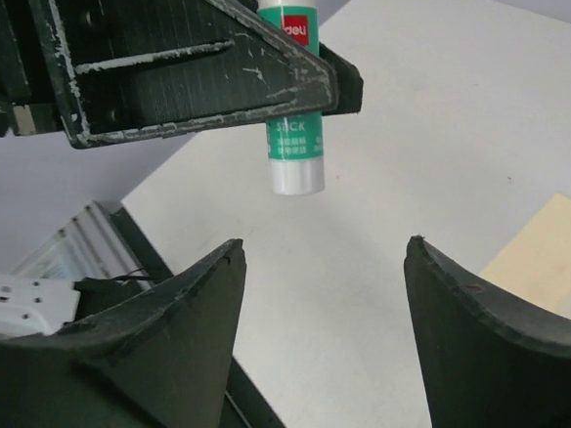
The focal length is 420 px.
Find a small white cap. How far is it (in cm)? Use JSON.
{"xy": [297, 174], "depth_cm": 14.0}
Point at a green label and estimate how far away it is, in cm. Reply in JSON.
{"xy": [294, 132], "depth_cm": 13.7}
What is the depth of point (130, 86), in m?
0.142
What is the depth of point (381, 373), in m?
0.476
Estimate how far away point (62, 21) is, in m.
0.128
